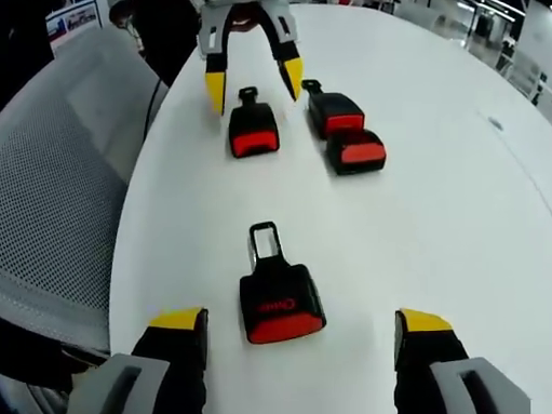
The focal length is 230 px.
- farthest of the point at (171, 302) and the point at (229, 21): The point at (229, 21).
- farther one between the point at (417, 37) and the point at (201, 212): The point at (417, 37).
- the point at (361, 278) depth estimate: 16.3 centimetres.
